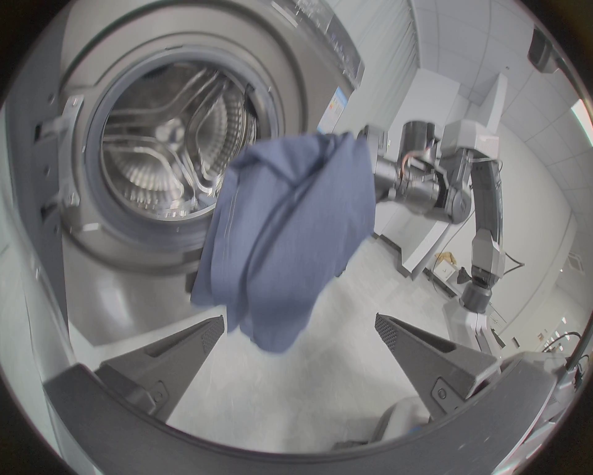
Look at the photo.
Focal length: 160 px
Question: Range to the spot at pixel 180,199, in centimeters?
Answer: 47.6 cm

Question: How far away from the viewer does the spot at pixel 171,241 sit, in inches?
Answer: 9.8 in

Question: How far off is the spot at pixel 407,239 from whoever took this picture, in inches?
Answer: 87.1 in

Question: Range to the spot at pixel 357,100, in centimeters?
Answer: 111.0 cm

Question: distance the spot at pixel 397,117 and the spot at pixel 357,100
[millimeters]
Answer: 1290 mm

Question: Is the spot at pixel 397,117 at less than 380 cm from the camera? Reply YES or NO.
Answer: YES

